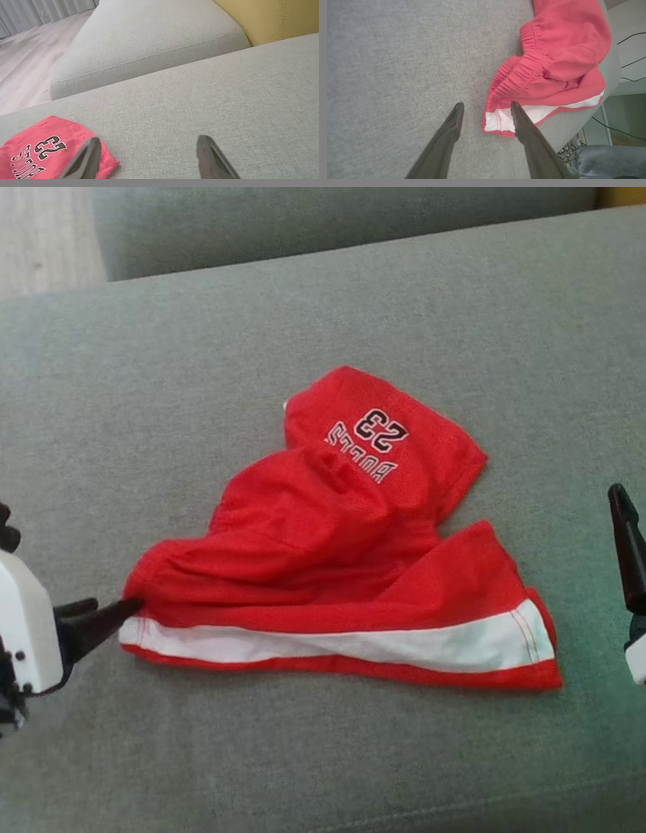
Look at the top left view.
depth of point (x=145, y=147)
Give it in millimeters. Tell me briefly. The camera is separated from point (x=145, y=147) by 257 mm.
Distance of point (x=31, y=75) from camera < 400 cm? Yes
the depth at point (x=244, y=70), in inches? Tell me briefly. Looking through the camera, point (x=244, y=70) is about 14.1 in away.
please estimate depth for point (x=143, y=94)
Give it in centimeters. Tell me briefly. Along the camera's viewing axis, point (x=143, y=94) is 36.2 cm out.
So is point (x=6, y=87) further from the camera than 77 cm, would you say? Yes
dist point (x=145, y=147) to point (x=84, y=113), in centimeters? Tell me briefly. The direct distance between point (x=145, y=147) and point (x=84, y=113) works out to 14.4 cm.
